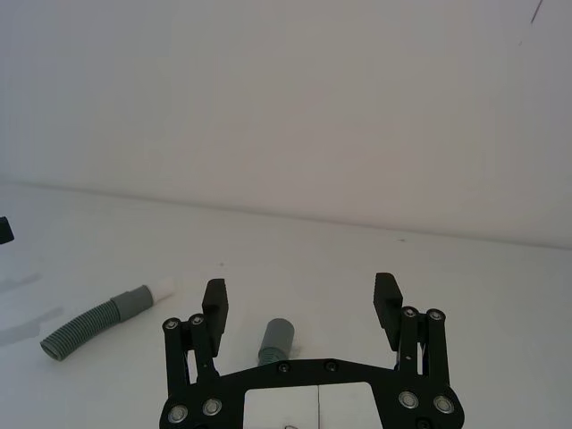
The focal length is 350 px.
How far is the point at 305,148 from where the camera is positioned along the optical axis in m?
0.550

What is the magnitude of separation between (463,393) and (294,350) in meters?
0.154

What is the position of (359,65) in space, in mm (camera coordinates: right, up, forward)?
(99, 204, 479)

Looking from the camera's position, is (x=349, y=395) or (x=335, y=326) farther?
(x=335, y=326)

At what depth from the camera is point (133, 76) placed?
54.6 centimetres

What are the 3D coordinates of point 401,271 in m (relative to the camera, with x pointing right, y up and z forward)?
(0.152, -0.076, 0.468)

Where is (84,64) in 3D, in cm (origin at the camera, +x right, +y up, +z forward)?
(-31.9, 23.6, 54.7)

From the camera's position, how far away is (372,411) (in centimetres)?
9.8

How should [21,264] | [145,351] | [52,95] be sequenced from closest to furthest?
[145,351]
[21,264]
[52,95]

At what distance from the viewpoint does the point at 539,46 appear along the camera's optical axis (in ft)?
1.462

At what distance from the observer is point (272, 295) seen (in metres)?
0.405

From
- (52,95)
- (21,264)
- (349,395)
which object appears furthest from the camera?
(52,95)

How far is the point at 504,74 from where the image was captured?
1.513 feet

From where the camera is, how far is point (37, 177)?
661 millimetres

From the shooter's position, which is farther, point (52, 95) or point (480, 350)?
point (52, 95)

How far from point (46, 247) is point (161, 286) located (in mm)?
202

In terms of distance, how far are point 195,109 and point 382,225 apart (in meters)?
0.357

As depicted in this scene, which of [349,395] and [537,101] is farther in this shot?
[537,101]

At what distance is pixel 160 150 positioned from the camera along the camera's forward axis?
1.973 feet

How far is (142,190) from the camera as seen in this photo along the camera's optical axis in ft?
2.099

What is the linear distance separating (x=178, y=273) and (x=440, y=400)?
14.79 inches

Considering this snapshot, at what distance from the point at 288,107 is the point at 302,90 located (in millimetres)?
33

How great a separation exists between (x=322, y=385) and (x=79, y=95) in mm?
634
